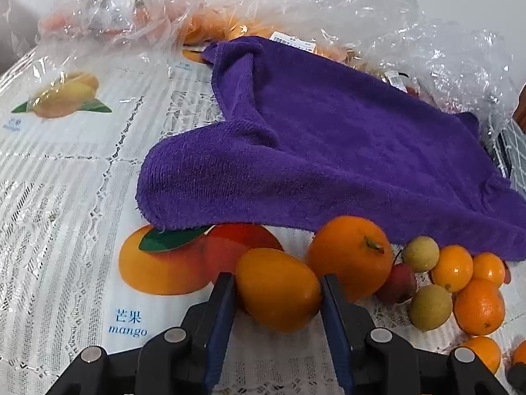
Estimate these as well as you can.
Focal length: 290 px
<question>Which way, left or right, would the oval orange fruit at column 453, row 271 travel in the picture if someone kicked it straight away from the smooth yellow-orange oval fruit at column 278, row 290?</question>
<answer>right</answer>
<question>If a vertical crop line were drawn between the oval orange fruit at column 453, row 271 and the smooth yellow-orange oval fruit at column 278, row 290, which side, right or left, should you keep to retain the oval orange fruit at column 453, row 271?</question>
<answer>right</answer>
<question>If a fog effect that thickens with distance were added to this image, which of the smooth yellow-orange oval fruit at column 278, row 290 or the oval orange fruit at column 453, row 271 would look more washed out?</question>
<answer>the oval orange fruit</answer>
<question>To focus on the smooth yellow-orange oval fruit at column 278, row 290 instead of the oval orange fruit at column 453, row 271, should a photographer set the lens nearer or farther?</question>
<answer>nearer</answer>
